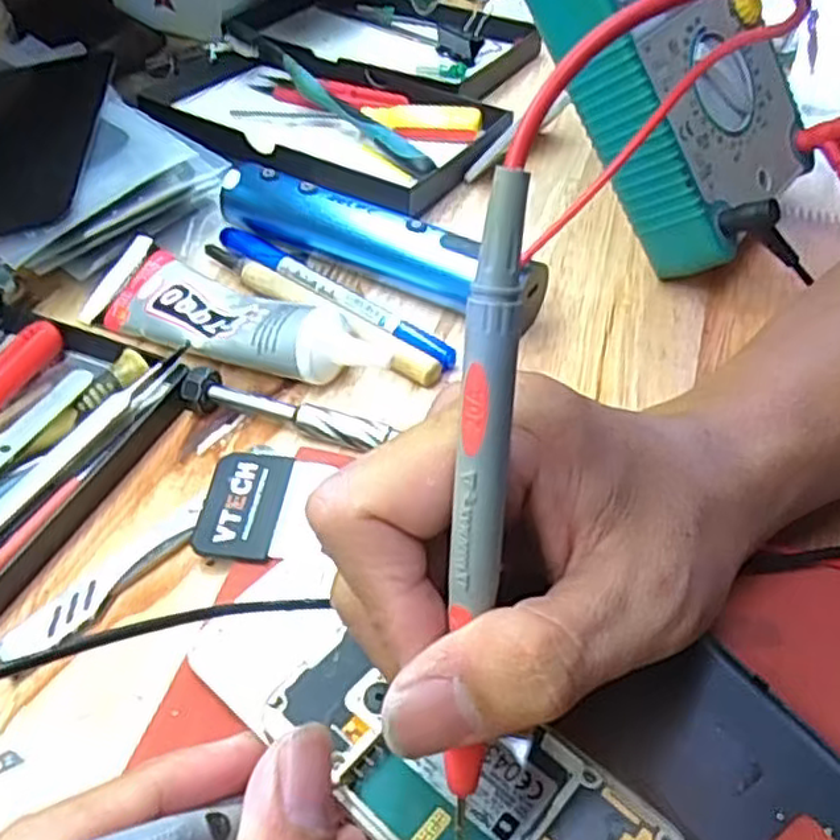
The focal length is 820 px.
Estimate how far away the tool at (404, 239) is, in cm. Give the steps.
Edges: (222, 190), (543, 303)
Real size parallel to the image plane ≈ 14.5 cm
Apparent size = √((543 − 222)² + (303 − 190)²) = 340 px
Depth = focal length × real size ÷ apparent size = 820 × 14.5 ÷ 340 = 35.0 cm
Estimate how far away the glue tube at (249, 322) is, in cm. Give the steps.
Edges: (112, 267), (383, 366)
Real size parallel to the image plane ≈ 11.4 cm
Apparent size = √((383 − 112)² + (366 − 267)²) = 289 px
Depth = focal length × real size ÷ apparent size = 820 × 11.4 ÷ 289 = 32.3 cm
